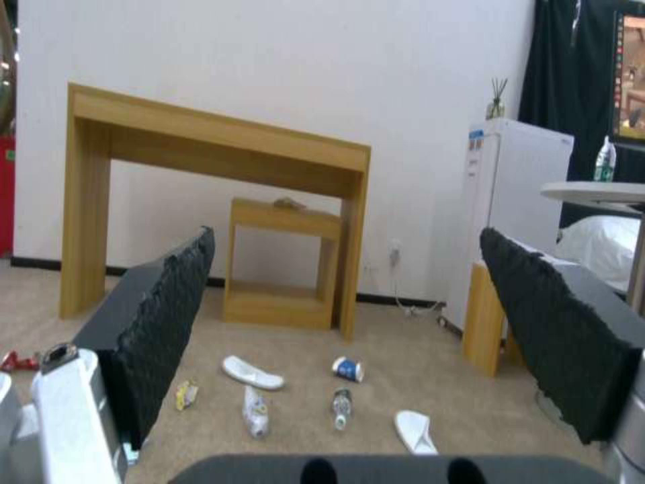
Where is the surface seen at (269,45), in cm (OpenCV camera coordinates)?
(-34.9, -93.8, 205.1)

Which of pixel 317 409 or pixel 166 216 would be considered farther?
pixel 166 216

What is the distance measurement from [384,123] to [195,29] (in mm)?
1286

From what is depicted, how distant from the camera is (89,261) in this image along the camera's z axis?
1579 mm

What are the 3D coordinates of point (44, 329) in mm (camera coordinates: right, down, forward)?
(-1136, 265, 1305)

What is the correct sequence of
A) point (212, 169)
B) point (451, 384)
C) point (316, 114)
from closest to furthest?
point (451, 384)
point (212, 169)
point (316, 114)

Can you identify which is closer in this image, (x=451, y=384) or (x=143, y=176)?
(x=451, y=384)

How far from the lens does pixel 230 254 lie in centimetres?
164.0

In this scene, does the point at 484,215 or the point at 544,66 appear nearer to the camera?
the point at 484,215

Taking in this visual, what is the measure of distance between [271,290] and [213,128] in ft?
2.574

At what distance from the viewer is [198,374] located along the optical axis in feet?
3.934

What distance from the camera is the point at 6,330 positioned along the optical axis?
125.1cm

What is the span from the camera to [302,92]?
2.122 meters

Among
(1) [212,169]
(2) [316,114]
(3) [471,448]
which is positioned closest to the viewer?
(3) [471,448]

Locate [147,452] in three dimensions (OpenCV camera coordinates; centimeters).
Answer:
(-46.0, 40.9, 83.9)

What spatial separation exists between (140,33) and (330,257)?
1.503 m

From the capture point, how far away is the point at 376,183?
7.508 feet

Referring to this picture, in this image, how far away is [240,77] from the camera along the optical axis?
203.8 centimetres

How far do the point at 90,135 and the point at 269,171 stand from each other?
0.846m

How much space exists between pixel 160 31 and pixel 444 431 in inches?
85.13

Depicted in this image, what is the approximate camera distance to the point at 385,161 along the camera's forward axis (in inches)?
90.04

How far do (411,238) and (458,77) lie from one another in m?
0.940

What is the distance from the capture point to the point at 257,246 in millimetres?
2163
